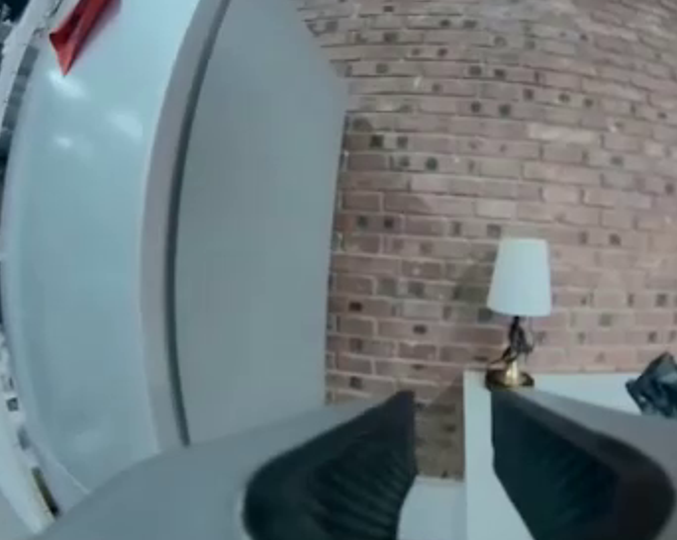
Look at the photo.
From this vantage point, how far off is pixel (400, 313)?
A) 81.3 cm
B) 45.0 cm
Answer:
A)
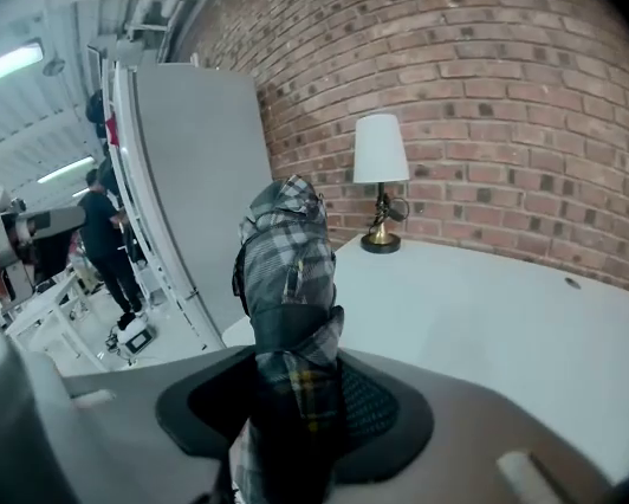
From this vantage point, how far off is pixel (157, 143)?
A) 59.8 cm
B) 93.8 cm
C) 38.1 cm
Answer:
C)
